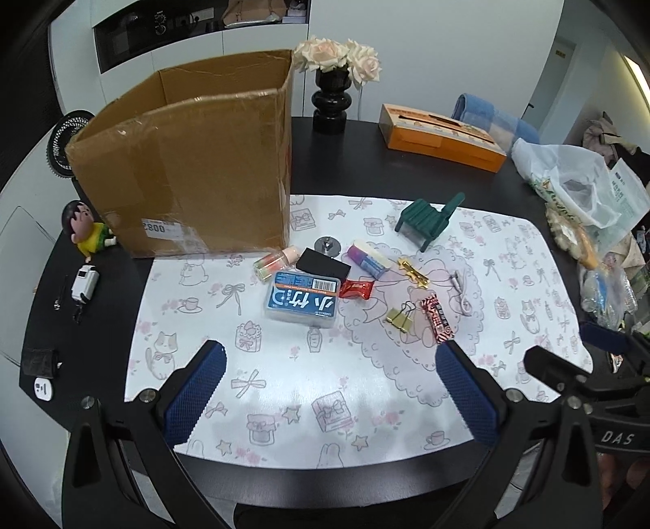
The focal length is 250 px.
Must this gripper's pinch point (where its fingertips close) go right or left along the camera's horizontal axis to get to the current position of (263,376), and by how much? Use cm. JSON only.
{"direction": "left", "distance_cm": 7.2}

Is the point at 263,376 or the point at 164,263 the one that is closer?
the point at 263,376

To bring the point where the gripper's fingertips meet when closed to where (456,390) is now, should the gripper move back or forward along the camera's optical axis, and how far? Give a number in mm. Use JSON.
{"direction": "back", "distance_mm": 42}

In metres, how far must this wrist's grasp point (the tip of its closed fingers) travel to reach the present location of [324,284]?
0.150

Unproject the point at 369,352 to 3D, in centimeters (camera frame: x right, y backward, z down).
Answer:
(4.5, -27.2, 9.5)

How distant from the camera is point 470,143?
46.7 cm

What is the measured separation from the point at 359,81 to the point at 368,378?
47.8 cm

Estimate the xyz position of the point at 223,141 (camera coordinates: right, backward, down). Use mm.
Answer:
(-89, -175, -106)

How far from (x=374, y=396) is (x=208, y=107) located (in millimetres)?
315

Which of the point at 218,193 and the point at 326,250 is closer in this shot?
the point at 218,193

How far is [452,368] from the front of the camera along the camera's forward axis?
9.4cm

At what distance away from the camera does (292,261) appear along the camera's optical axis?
31.0 centimetres

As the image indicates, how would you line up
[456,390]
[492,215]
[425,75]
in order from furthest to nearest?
[425,75] → [492,215] → [456,390]

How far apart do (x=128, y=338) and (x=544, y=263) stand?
73.6 centimetres

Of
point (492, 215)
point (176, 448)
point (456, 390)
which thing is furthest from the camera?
point (492, 215)

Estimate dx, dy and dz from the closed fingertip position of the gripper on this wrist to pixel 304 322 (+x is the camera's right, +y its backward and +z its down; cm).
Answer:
(-2.9, -14.8, 2.6)

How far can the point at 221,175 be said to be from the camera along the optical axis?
0.670 feet

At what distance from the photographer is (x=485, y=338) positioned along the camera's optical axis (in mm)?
288

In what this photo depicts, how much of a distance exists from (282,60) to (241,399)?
0.500m

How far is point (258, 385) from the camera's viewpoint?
23.9cm

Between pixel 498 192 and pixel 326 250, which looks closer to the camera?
pixel 326 250

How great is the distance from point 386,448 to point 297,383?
122mm

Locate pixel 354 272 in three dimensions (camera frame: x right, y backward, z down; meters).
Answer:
(0.032, -0.325, 0.005)

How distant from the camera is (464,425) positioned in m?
0.226

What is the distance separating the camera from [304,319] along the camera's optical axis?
10.69 inches

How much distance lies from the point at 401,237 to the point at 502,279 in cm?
19.1

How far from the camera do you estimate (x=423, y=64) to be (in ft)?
2.874
